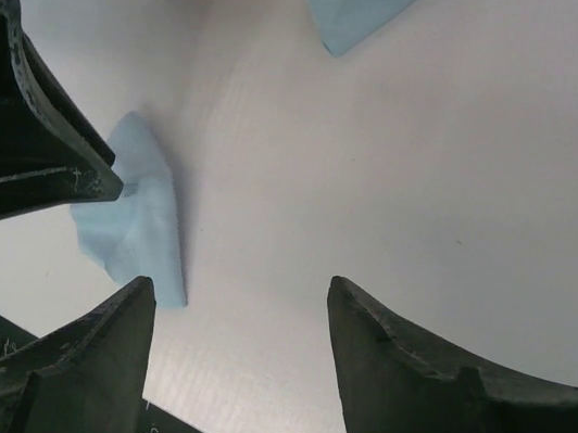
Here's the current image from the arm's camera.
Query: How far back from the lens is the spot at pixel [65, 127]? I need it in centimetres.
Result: 18.1 cm
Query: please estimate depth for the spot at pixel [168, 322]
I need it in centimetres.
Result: 25.9 cm
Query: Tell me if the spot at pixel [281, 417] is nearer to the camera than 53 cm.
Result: Yes
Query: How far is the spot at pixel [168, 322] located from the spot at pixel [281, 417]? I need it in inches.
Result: 3.2 in
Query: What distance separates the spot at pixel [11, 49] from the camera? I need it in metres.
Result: 0.136 m
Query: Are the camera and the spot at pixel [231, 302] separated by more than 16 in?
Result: No
